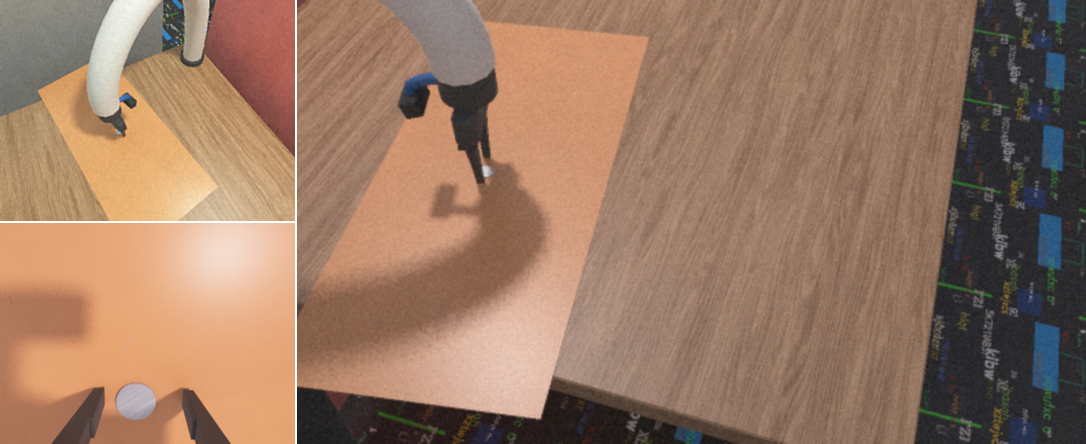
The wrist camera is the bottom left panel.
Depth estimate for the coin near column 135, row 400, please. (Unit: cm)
The camera is 11.2 centimetres from the coin near column 135, row 400.

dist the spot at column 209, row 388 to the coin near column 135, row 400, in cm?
The distance is about 3.7 centimetres.

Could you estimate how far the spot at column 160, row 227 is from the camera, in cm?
9.7 centimetres, roughly.

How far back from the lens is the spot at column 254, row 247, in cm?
Estimated at 10.0 centimetres.

